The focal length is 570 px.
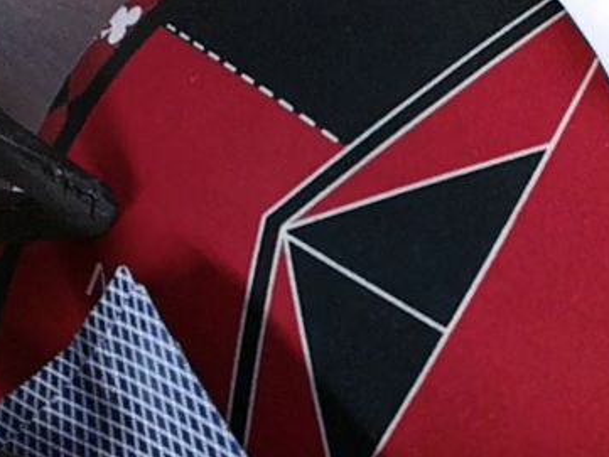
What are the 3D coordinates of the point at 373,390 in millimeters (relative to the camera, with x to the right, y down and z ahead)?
(13, 31, 106)

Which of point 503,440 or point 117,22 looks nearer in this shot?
point 503,440

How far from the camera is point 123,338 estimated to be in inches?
4.62

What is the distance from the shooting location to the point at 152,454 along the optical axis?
4.23 inches

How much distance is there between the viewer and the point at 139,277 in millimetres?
138

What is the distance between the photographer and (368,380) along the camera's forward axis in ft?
0.352

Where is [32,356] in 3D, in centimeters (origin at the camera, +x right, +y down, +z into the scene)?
(-7.7, 3.4, 14.7)

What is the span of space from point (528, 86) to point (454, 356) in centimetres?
5.8

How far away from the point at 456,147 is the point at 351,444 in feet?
0.207

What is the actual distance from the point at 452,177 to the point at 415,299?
26 millimetres

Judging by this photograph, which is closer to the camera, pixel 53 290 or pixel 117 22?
pixel 53 290

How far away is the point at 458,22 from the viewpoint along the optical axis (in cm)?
12.3

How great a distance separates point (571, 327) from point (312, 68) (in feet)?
0.273

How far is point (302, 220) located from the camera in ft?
0.404

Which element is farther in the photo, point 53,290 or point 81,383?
point 53,290

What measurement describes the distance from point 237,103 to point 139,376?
0.069 meters

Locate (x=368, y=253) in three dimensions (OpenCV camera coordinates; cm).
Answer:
(1.3, 0.5, 11.5)

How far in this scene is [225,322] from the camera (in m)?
0.124

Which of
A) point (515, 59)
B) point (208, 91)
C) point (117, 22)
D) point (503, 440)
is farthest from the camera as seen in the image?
point (117, 22)

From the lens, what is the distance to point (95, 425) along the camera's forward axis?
11.3 cm

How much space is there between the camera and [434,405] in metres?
0.101

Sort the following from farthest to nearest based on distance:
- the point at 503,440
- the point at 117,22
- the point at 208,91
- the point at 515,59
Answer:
1. the point at 117,22
2. the point at 208,91
3. the point at 515,59
4. the point at 503,440

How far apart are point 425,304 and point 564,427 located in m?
0.035
